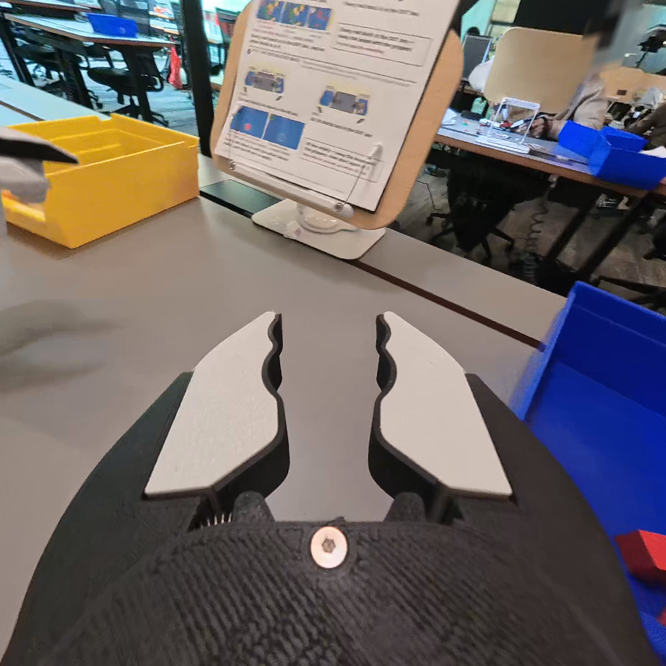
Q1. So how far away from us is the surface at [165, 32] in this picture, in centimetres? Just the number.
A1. 394.5

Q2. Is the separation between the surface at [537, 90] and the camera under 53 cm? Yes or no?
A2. no

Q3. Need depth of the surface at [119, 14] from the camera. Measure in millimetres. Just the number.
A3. 2872

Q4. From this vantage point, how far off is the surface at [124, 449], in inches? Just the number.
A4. 2.7

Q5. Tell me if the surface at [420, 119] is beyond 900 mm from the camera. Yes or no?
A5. no

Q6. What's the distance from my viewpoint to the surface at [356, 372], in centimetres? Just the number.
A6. 35.0

